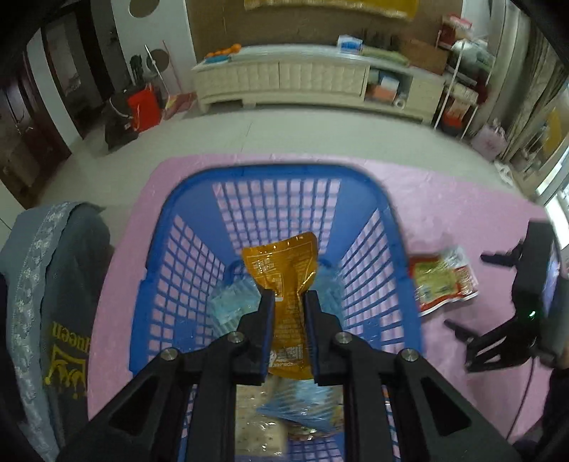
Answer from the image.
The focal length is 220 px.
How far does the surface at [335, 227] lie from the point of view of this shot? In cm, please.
21.5
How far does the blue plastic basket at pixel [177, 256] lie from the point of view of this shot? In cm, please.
15.7
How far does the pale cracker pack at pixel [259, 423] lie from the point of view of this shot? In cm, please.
12.7
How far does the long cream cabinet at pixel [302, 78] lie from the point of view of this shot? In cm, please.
105.8
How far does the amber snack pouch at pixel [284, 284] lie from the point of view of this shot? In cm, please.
11.5
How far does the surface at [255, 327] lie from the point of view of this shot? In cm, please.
8.3
